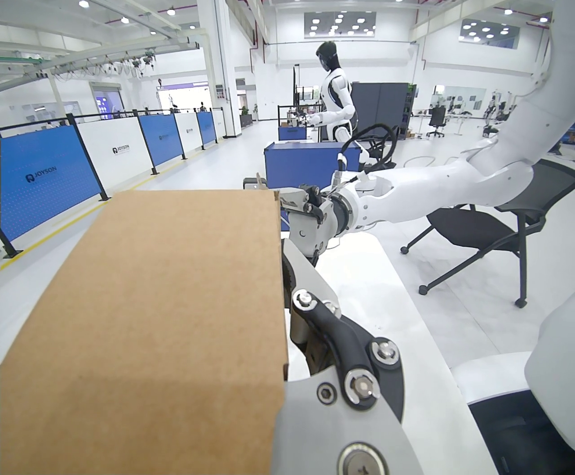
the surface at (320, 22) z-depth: 602 cm
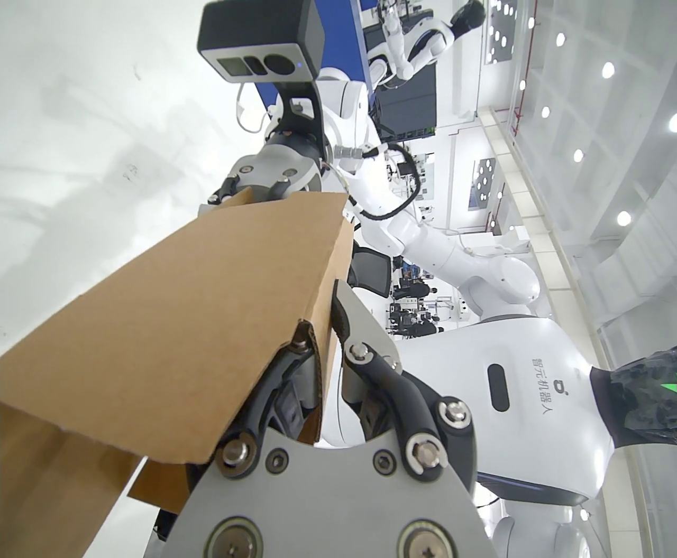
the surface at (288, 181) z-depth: 19 cm
